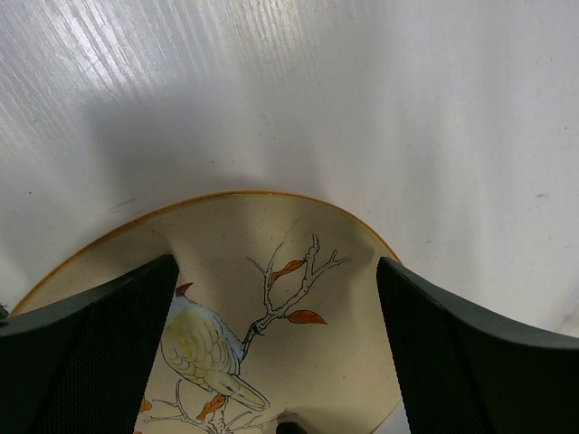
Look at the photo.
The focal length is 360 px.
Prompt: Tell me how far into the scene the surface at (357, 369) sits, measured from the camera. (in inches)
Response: 8.1 inches

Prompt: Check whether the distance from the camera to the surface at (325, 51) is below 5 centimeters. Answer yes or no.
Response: no

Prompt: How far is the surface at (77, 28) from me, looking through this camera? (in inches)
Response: 4.5 inches

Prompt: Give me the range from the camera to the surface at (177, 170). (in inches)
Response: 5.5 inches

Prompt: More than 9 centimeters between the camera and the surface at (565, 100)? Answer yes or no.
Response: yes

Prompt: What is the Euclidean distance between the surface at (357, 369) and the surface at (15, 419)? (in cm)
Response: 17.5 centimeters

